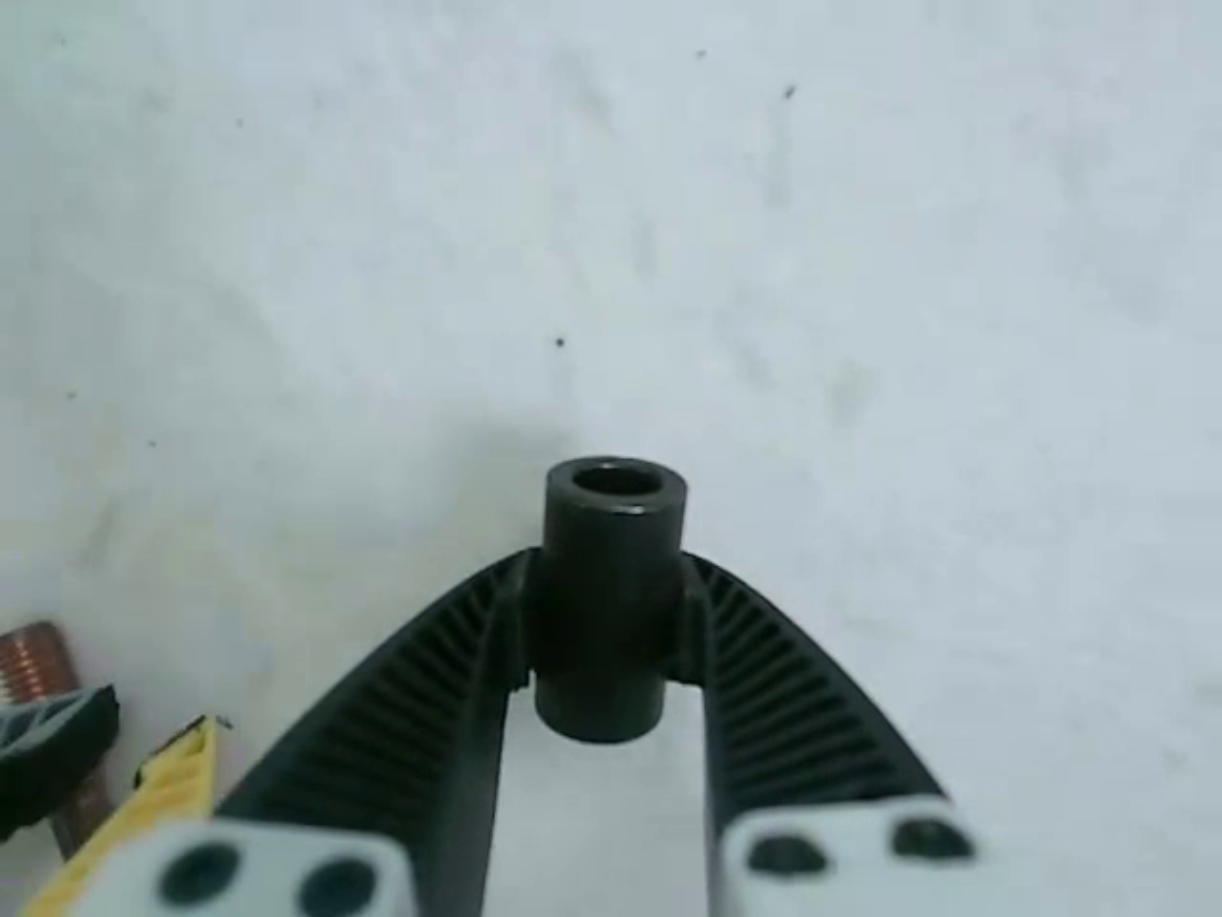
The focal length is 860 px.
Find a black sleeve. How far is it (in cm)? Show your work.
Pixel: (613, 593)
Edge pixels: (599, 456), (617, 742)
Span in pixels = sqrt((617 - 599)^2 + (742 - 456)^2) = 287 px
Physical span ≈ 4.1 cm
Depth = focal length * physical span / span in pixels = 860 * 4.1 / 287 = 12.3 cm
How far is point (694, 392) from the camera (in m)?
0.137
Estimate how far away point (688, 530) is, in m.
0.141
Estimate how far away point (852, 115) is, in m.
0.130
